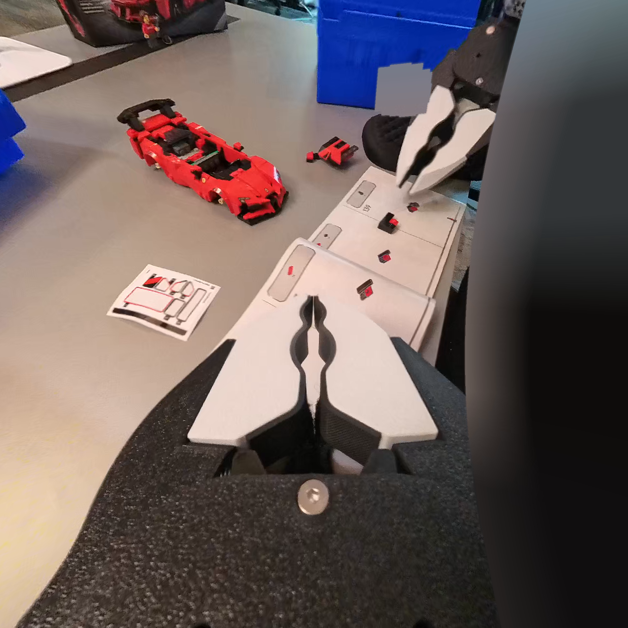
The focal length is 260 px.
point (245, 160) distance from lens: 275 mm
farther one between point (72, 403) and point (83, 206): point (83, 206)
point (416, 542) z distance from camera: 44 mm
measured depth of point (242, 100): 397 mm
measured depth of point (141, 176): 282 mm
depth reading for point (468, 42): 240 mm
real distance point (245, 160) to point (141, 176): 114 mm
